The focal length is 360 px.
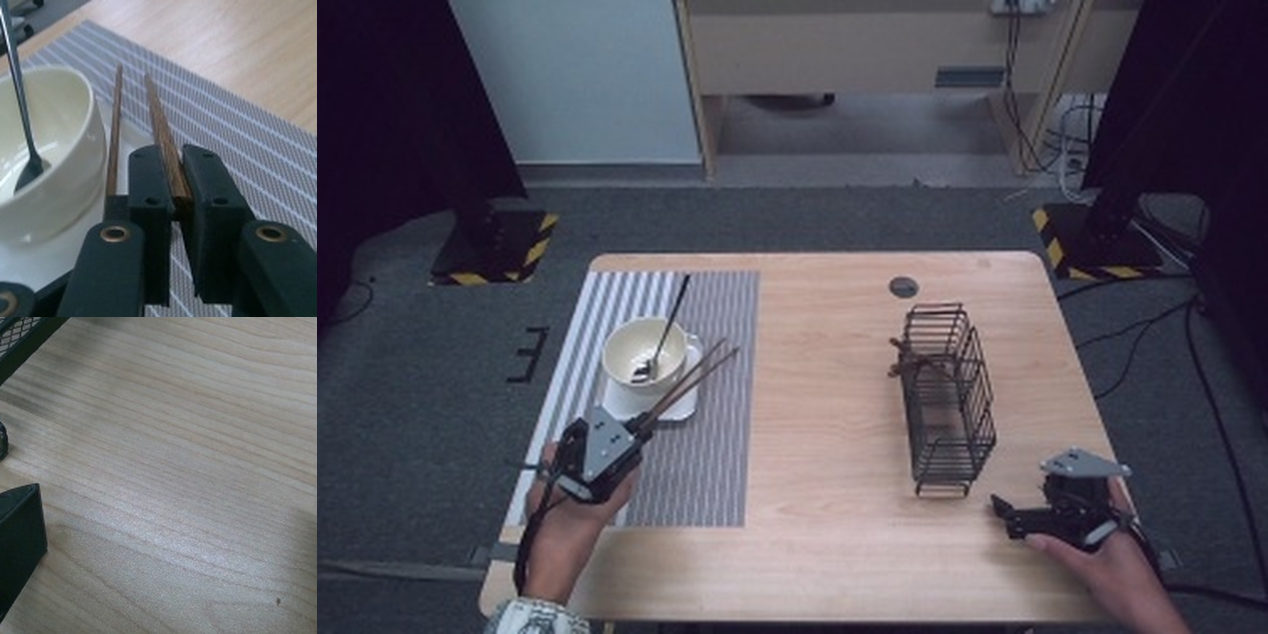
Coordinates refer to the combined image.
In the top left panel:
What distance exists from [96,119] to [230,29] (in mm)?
189

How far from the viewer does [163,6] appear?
399mm

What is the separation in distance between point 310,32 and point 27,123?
23.1 cm

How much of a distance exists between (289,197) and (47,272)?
146 millimetres

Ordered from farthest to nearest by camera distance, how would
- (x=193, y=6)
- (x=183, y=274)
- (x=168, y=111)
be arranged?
(x=193, y=6)
(x=168, y=111)
(x=183, y=274)

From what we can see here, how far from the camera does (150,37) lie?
0.361m

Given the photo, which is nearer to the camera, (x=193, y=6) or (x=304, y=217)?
(x=304, y=217)

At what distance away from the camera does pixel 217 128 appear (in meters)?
0.256

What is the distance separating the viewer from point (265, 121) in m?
0.248

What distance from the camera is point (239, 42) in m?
0.315

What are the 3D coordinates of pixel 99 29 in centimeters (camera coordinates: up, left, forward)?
(14.6, 6.7, 40.5)

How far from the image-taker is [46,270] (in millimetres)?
213

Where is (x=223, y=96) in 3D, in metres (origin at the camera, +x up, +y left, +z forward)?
(0.047, -0.048, 0.276)

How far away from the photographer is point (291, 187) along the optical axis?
8.30 inches

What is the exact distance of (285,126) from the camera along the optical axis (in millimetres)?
241

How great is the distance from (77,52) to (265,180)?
0.842 ft

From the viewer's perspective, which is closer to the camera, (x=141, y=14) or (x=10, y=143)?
(x=10, y=143)
